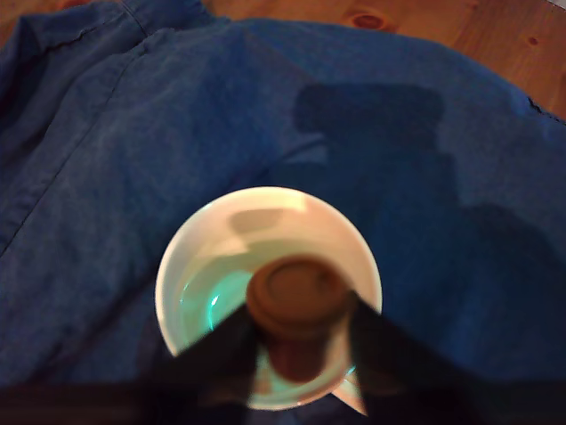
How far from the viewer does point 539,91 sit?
332mm

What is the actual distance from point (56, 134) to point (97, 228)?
7.6cm

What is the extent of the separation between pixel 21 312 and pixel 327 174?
176 millimetres

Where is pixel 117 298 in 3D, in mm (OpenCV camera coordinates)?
(-71, 37, 174)

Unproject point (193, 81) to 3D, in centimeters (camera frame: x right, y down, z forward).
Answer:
(-4.9, -7.1, 22.0)

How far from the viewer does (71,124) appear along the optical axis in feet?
0.720

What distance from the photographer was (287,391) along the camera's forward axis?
0.429ft

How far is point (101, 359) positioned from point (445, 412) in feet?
0.589

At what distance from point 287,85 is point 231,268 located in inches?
5.14

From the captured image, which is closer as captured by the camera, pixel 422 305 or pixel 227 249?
pixel 227 249

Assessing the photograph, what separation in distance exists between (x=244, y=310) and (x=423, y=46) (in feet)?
0.794

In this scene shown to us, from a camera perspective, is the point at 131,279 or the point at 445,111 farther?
the point at 445,111

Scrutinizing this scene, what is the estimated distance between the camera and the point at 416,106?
0.888ft

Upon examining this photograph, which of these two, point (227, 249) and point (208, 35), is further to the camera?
point (208, 35)

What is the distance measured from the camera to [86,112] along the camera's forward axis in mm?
220

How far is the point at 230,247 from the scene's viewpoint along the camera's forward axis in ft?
0.559

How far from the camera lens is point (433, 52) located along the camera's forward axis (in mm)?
277

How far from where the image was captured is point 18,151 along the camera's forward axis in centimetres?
22.6

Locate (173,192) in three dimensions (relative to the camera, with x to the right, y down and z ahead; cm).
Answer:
(-5.3, -1.0, 19.5)

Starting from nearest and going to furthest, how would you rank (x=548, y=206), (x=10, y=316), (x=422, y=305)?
1. (x=10, y=316)
2. (x=422, y=305)
3. (x=548, y=206)

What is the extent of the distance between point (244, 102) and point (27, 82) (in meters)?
0.129

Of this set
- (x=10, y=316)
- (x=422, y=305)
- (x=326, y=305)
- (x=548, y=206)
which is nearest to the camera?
(x=326, y=305)

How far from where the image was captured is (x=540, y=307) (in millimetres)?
231
